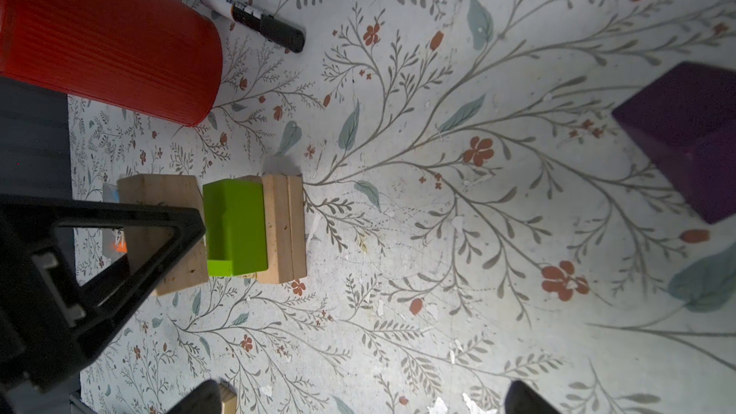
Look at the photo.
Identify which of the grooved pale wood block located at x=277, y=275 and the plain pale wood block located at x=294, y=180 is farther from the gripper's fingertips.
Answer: The plain pale wood block
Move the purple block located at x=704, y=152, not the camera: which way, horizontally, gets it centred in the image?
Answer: Left
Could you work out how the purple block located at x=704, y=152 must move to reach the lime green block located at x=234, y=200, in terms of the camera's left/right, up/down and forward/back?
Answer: Left by 20.1 cm / down by 0.6 cm / forward by 9.2 cm
